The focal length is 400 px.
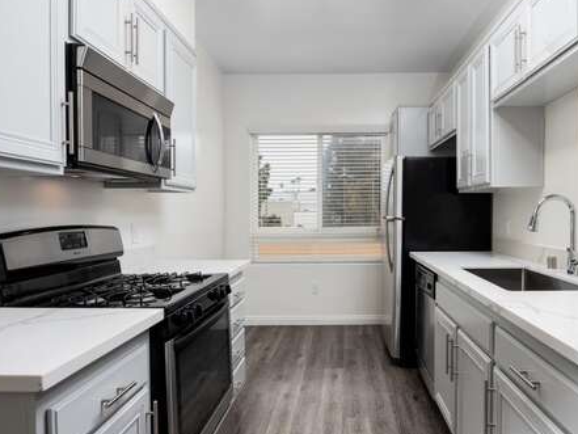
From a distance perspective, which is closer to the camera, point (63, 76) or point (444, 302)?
point (63, 76)

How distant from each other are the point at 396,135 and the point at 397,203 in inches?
38.9

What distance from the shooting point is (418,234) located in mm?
3049

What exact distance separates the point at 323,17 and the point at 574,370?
9.32 ft

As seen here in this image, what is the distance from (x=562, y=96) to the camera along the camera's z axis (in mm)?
2093

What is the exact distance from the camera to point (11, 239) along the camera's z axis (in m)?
1.49

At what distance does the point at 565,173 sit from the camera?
2.10 meters

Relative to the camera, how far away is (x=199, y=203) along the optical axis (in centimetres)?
359

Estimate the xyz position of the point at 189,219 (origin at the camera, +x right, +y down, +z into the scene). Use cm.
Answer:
(-78, 2, 334)

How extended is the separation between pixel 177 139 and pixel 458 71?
2074 mm

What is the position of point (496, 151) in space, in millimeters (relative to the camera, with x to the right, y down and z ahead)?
(1269, -401, 2331)

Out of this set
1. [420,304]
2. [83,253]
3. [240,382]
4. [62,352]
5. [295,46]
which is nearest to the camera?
[62,352]

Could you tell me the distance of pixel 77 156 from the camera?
143cm

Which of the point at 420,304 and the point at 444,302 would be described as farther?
the point at 420,304

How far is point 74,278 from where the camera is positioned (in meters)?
1.77

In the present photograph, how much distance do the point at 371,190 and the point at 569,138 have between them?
2.32m

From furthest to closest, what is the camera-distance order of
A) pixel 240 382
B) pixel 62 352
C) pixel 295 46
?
pixel 295 46 → pixel 240 382 → pixel 62 352

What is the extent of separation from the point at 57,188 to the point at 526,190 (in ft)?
8.78

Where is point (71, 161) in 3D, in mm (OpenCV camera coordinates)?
(-723, -187, 1437)

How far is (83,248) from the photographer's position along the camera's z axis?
184cm

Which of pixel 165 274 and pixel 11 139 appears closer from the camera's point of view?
pixel 11 139

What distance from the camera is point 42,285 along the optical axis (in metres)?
1.59

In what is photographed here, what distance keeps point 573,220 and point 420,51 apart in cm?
227
